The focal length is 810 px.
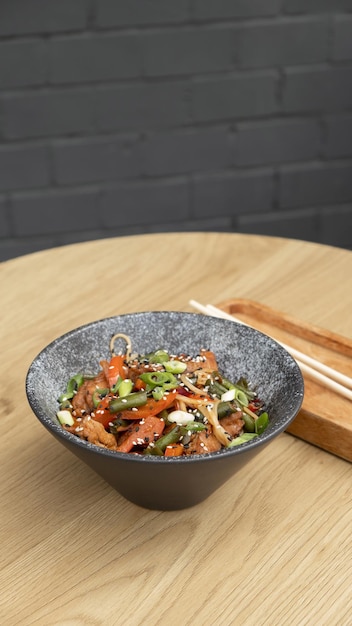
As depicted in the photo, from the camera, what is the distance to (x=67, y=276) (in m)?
1.57

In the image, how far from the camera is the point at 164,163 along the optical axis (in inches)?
101

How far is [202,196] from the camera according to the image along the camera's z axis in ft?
8.70

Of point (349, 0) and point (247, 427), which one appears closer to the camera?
point (247, 427)

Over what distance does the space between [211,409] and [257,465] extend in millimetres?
139

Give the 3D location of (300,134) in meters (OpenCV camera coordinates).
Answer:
(0.41, -0.58, 2.66)

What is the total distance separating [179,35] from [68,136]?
45cm

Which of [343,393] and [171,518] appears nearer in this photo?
[171,518]

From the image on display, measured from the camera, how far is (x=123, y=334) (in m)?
1.12

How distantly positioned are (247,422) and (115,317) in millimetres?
257

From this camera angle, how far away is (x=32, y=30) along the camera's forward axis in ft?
7.52

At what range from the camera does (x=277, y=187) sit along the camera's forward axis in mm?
2717

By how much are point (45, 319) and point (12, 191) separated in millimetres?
1165

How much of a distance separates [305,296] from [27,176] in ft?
4.14

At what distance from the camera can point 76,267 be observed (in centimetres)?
161

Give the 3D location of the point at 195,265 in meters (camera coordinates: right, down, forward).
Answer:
(0.04, -0.09, 1.60)

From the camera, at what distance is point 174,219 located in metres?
2.66

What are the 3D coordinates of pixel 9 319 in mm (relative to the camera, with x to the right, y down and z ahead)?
(-288, 11, 1409)

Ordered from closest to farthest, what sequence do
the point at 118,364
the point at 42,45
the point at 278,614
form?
the point at 278,614
the point at 118,364
the point at 42,45

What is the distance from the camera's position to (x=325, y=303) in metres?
1.46

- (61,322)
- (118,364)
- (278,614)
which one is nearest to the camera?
(278,614)

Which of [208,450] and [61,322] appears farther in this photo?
[61,322]

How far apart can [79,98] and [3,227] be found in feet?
1.50
